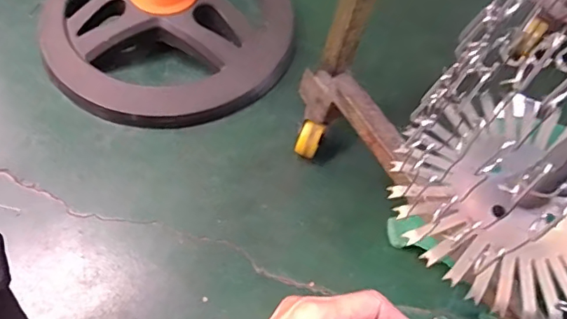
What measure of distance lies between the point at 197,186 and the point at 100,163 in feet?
0.546

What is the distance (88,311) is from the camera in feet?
2.140

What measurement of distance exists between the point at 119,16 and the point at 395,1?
57.6 cm

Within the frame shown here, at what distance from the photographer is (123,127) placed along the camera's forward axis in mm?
821

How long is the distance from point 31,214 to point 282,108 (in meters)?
0.449

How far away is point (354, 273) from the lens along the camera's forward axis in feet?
2.434

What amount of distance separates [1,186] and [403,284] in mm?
623

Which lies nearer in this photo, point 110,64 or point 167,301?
point 167,301

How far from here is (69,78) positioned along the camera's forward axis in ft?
2.724

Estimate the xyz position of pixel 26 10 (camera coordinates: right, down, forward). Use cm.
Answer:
(-50.6, -29.7, 93.6)

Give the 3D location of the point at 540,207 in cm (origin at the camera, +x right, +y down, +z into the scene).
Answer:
(21.4, 4.2, 47.1)

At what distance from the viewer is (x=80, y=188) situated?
0.764 m

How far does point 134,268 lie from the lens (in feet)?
2.295

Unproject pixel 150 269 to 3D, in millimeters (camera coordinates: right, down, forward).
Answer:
(-193, 160, 703)

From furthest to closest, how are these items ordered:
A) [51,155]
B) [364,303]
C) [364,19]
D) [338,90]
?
[51,155]
[338,90]
[364,19]
[364,303]

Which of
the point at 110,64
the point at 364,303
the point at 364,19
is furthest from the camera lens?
the point at 110,64

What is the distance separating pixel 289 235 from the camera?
75.2 centimetres

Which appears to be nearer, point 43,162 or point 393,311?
point 393,311

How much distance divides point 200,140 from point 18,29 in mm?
434

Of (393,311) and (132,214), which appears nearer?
(393,311)

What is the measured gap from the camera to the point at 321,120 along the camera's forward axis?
77.7cm

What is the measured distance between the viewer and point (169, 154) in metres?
0.808

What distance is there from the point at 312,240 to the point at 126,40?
1.541ft
